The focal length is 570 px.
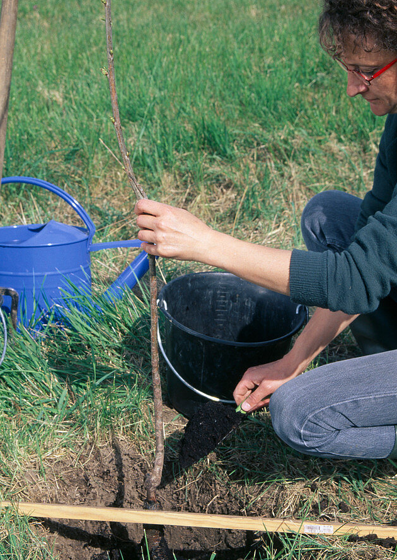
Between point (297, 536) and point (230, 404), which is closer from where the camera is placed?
point (297, 536)

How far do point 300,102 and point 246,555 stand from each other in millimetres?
3204

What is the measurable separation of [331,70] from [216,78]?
90cm

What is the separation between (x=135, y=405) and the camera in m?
2.17

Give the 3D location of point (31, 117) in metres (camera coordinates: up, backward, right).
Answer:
(1.12, -3.95, -1.15)

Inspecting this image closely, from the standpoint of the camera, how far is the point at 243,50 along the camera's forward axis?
4809 millimetres

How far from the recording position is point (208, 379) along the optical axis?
207 cm

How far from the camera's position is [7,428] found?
205 cm

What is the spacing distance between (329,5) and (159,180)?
81.6 inches

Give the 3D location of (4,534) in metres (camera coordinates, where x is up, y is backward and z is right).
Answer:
(-0.73, -1.63, -0.56)

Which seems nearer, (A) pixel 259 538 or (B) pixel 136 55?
(A) pixel 259 538

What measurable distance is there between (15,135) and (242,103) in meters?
1.59

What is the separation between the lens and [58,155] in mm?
3707

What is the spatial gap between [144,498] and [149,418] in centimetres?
31

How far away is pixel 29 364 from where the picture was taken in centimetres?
232

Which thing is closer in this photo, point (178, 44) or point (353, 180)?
point (353, 180)

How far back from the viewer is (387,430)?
165 centimetres

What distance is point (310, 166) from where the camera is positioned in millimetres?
3673

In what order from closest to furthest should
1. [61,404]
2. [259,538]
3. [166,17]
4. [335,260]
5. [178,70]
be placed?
[335,260]
[259,538]
[61,404]
[178,70]
[166,17]

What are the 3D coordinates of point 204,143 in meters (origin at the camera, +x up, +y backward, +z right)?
(0.88, -3.73, 0.04)

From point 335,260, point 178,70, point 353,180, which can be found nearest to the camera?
point 335,260

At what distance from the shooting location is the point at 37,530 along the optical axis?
5.66 ft

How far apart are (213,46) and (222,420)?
3.94 metres
